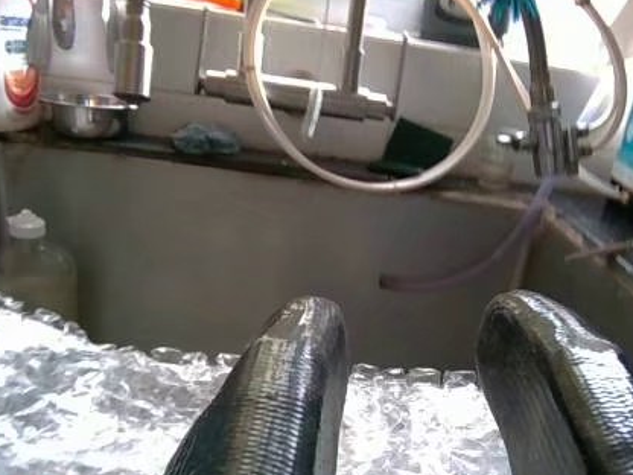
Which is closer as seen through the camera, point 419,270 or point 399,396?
point 399,396

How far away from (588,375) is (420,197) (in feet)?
1.757

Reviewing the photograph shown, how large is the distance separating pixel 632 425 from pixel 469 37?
2.029ft

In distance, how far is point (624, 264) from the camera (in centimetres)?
43.0

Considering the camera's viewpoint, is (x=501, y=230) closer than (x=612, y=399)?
No

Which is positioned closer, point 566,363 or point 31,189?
point 566,363

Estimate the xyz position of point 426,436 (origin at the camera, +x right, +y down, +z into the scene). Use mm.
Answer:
(30, 54, 161)

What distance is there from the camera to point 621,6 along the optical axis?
0.553 m

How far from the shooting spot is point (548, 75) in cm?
44.6

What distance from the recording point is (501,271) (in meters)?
0.611

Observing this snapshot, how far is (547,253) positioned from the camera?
545mm

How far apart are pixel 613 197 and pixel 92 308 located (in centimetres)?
53.2

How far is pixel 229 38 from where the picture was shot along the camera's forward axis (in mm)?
606

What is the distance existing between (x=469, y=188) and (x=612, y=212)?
137 millimetres

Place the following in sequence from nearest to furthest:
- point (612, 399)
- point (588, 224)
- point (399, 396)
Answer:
1. point (612, 399)
2. point (399, 396)
3. point (588, 224)

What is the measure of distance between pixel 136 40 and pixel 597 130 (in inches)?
13.97

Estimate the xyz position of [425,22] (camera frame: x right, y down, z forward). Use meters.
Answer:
(0.117, -0.229, 0.650)

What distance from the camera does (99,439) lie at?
158 mm

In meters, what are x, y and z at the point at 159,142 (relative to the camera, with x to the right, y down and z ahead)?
(-0.153, -0.093, 0.620)

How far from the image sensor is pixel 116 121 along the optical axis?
60.8cm

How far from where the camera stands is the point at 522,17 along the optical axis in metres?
0.440

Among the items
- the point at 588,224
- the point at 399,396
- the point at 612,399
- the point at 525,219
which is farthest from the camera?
the point at 525,219

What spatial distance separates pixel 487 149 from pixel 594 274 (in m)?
0.198
